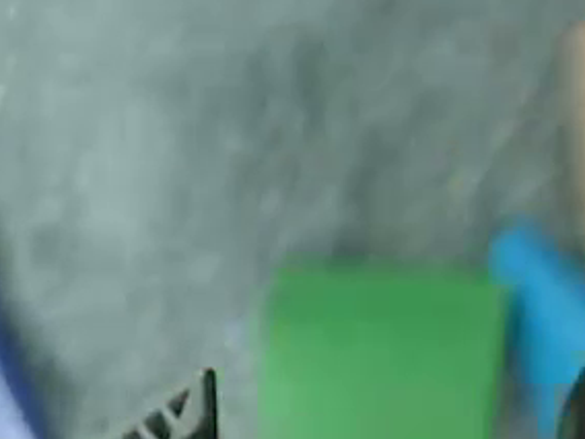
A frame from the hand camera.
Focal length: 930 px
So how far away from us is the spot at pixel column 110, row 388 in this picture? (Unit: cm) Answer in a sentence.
I'd say 14 cm.

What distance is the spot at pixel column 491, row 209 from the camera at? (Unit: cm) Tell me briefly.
Depth: 13 cm.

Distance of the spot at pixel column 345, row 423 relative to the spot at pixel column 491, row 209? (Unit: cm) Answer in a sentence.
It's about 4 cm.

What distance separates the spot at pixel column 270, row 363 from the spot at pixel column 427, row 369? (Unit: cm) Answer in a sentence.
I get 2 cm.

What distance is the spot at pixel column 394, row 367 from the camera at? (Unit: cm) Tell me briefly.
Depth: 12 cm.

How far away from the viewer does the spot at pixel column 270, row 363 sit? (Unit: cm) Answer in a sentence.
It's 12 cm away.

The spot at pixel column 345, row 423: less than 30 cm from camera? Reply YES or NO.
YES

